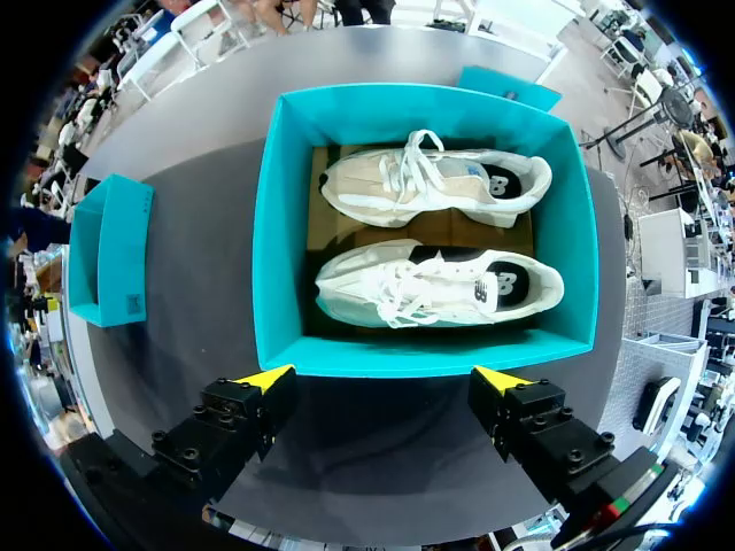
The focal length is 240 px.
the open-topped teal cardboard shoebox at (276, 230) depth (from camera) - 9.0in
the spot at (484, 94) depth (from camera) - 7.7in
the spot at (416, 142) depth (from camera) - 8.4in
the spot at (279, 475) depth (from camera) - 13.5in
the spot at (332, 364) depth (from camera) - 8.3in
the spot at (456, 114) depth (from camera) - 9.4in
